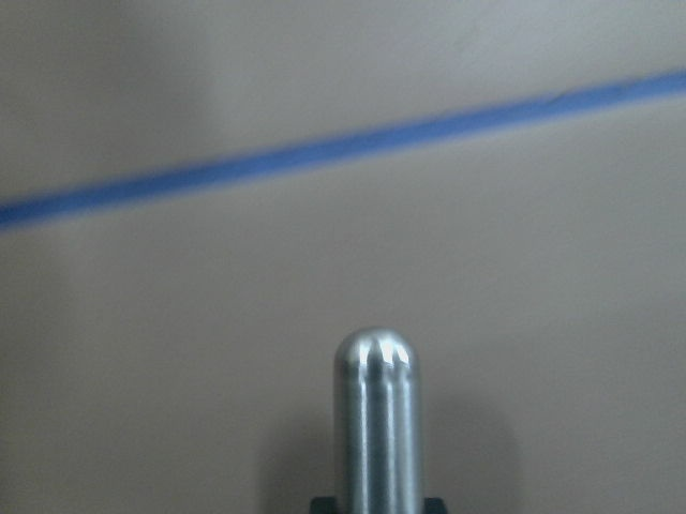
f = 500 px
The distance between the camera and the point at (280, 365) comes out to 16.7 cm.
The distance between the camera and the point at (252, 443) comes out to 16.4 cm.
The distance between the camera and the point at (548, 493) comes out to 16.7 cm.
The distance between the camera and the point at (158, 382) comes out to 16.7 cm.
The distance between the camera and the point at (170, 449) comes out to 16.5 cm.
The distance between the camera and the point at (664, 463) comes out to 16.9 cm.
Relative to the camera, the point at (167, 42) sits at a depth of 17.4 cm.
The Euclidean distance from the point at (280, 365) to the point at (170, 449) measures 4.5 cm.
